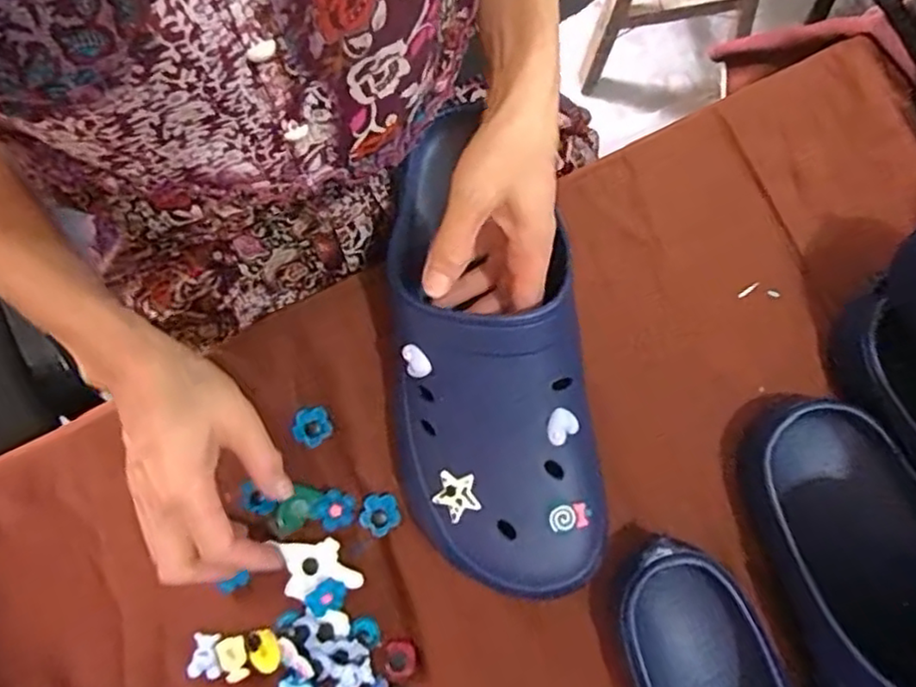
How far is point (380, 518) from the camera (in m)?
0.408
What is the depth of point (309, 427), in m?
0.418
